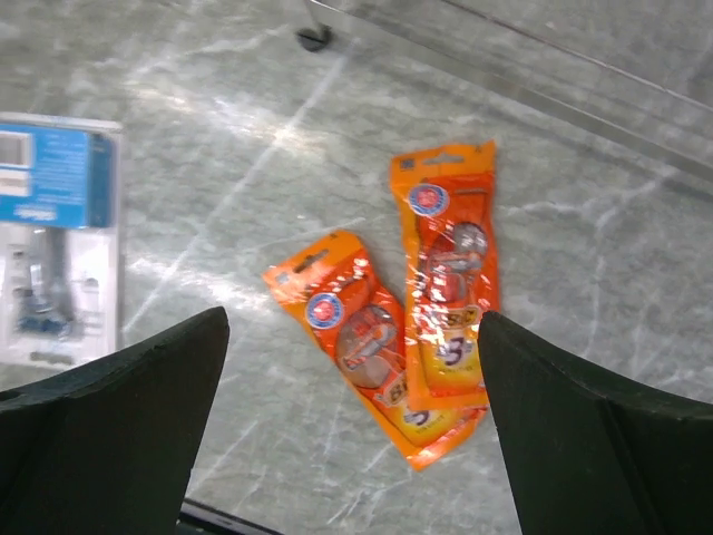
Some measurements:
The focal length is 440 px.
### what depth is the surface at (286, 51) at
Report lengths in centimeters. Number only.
31.1

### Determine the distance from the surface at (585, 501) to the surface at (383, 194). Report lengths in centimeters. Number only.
26.1

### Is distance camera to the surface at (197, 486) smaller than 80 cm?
Yes

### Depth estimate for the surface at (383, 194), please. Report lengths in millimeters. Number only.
319

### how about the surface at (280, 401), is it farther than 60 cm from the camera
No

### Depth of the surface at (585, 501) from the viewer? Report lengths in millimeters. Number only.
76

